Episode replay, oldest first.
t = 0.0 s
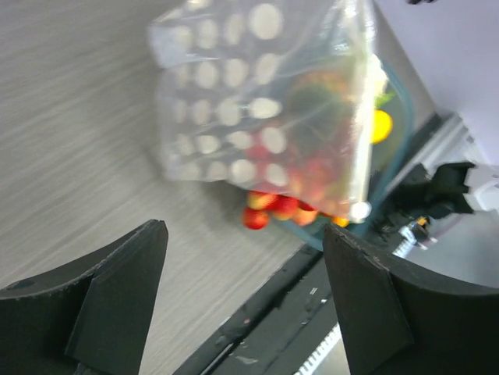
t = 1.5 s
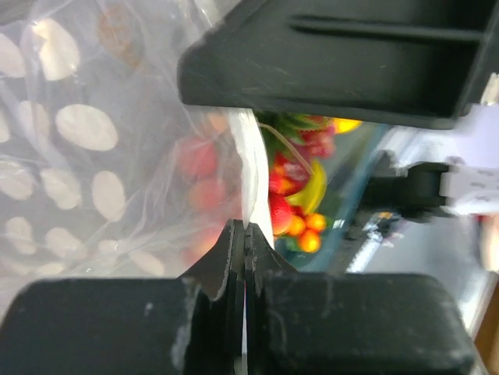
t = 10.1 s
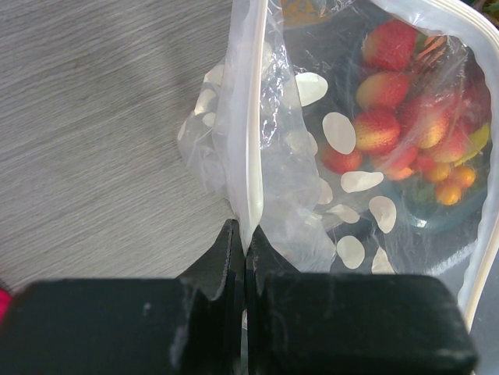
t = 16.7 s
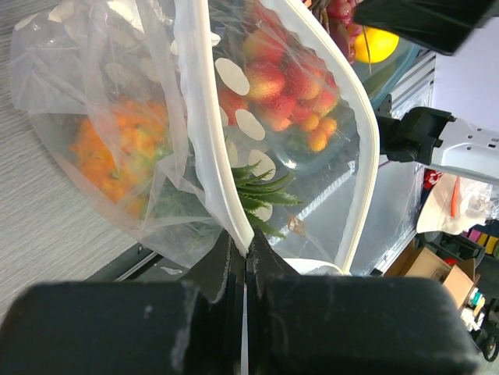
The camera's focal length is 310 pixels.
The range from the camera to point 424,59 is sixty-eight centimetres.
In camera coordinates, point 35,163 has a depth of twenty-seven centimetres.
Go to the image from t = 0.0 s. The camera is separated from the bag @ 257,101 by twenty-nine centimetres.
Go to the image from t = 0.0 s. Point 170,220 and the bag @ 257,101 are twenty-three centimetres apart.
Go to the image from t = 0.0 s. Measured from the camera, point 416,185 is fifty-eight centimetres away.
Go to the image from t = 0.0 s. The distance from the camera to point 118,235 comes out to forty-one centimetres.
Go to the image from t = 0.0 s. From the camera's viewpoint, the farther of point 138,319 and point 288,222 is point 288,222.
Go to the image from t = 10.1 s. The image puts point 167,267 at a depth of thirty-four centimetres.
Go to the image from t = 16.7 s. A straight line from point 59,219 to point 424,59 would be seventy-seven centimetres long.
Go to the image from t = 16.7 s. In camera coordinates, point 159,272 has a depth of thirty-nine centimetres.
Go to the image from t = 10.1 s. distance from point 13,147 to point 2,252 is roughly ten centimetres
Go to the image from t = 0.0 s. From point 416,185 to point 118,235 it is fifty-three centimetres.
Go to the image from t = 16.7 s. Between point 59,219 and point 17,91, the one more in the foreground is point 17,91.
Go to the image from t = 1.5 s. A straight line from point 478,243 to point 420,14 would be ninety-eight centimetres long.
